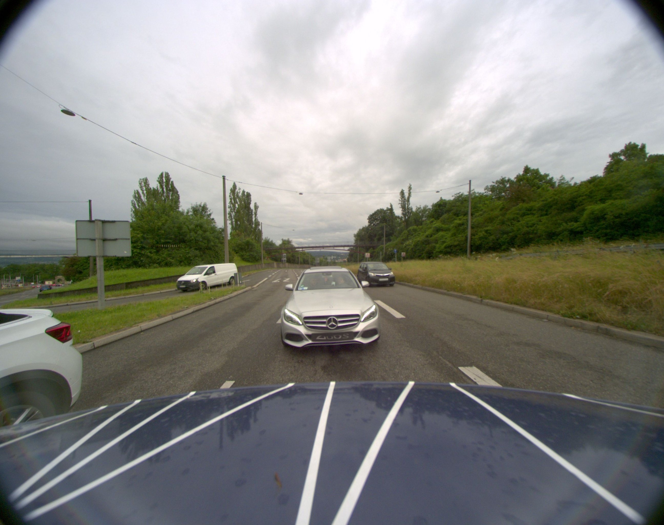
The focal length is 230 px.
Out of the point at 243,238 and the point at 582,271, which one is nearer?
the point at 582,271

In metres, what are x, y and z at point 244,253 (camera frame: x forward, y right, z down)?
(47.80, -18.17, -2.31)

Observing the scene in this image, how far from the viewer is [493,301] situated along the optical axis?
7.84 m

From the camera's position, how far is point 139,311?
8172mm

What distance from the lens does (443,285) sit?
10.7m

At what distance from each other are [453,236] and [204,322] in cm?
4277

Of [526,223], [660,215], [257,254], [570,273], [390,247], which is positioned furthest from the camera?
[390,247]

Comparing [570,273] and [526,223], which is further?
[526,223]

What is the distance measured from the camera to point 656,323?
432 centimetres

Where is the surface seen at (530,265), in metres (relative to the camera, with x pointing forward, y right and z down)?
(9.62, 8.12, 0.01)

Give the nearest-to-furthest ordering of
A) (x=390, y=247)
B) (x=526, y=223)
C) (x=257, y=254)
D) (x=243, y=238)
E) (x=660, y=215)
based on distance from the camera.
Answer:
(x=660, y=215) → (x=526, y=223) → (x=243, y=238) → (x=257, y=254) → (x=390, y=247)

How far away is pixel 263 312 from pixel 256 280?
17.1m

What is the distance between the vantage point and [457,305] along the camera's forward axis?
8.30 metres

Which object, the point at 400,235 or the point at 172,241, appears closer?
the point at 172,241

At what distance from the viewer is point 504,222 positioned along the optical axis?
29.8 metres

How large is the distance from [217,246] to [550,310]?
34168 mm

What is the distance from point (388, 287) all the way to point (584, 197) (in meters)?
24.6

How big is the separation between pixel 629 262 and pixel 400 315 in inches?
236

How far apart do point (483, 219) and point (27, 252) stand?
95.5m

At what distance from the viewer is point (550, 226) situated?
76.6 ft

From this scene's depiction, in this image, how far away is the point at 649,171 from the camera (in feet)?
65.6

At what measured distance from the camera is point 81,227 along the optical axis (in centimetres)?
958

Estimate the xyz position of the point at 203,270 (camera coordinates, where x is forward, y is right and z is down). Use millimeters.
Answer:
(18782, -10498, 410)
